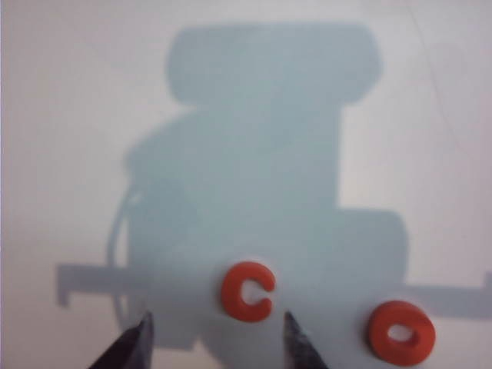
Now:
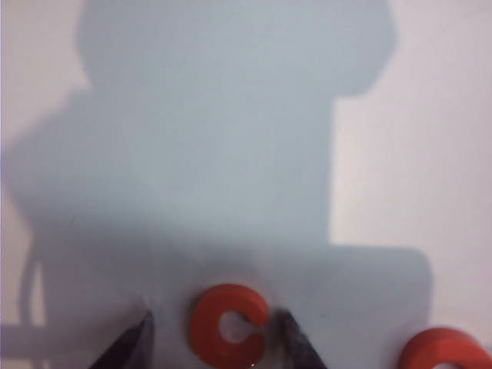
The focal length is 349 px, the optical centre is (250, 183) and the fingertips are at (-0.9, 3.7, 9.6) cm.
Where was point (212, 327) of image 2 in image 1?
[236, 290]
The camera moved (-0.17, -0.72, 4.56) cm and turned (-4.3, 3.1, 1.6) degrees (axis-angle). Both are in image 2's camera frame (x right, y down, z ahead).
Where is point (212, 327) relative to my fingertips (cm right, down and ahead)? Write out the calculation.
In image 1: (236, 290)
Lens distortion: small
Without the rotation = (236, 290) rotated by (4.3, -3.1, -1.6) degrees = (220, 263)
Shift in y = 263 - 327 = -64 px
Pixels from centre = 263 - 183 = 80 px
Depth = (focal length × move down - pixels from centre × move ahead) / shift = (349 × (-0.72) - 80 × 4.56) / (-64) = (-251.28 - 364.8) / (-64) = -616.08 / (-64) = 9.6 cm
Right of the camera = (x - centre x) × depth / focal length = (212 - 250) × 9.6 / 349 = -1.0 cm
Down from the camera = (y - centre y) × depth / focal length = (327 - 183) × 9.6 / 349 = 4.0 cm
From the fingertips = (right, down, depth) - fingertips = (-1.0, 4.0, 9.6) - (-0.9, 3.7, 9.6) = (-0.1, 0.3, 0.0) cm
Would closing now pinch that exact spot? yes
